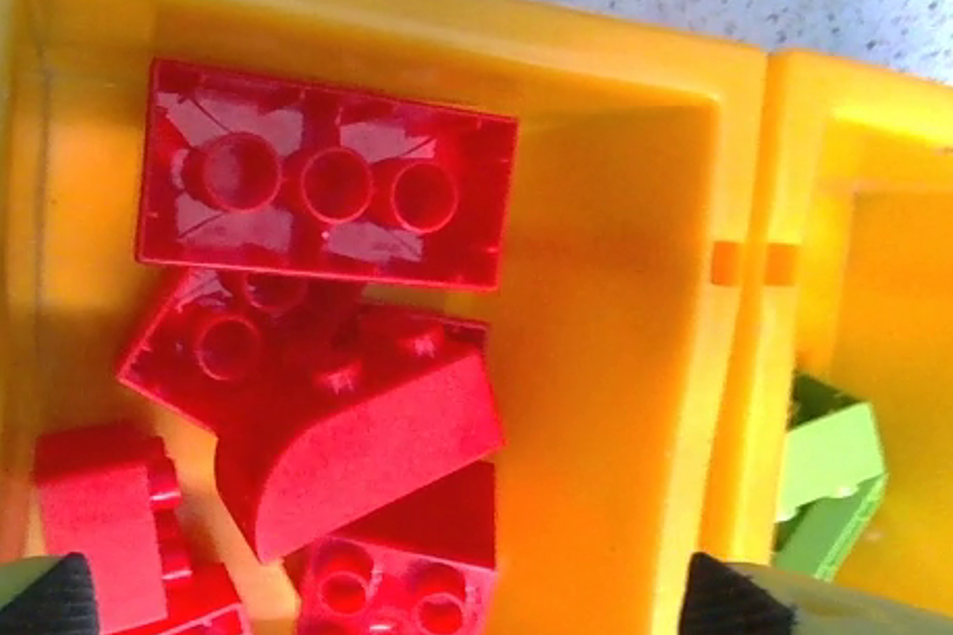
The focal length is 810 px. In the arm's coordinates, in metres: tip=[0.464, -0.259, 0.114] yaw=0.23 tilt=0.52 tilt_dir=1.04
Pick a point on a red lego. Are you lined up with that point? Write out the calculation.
Red lego: pixel (275, 175)
Where the gripper would land: (300, 494)
Offset right in the image ~ -0.001 m
Offset up in the image ~ 0.051 m
Image right, in the arm's axes = (cos(yaw), sin(yaw)) = (cos(0.23), sin(0.23)) = (0.974, 0.228)
Image up, in the arm's axes = (-sin(yaw), cos(yaw)) = (-0.228, 0.974)
Move = offset right * image right + offset up * image up = -0.001 * (0.974, 0.228) + 0.051 * (-0.228, 0.974) = (-0.013, 0.049) m
New position = tip + move = (0.464, -0.259) + (-0.013, 0.049) = (0.451, -0.210) m
Length of the move = sqrt((-0.013)**2 + 0.049**2) = 0.051 m
Lined up (within 0.02 m)? 0.051 >= 0.02, so no
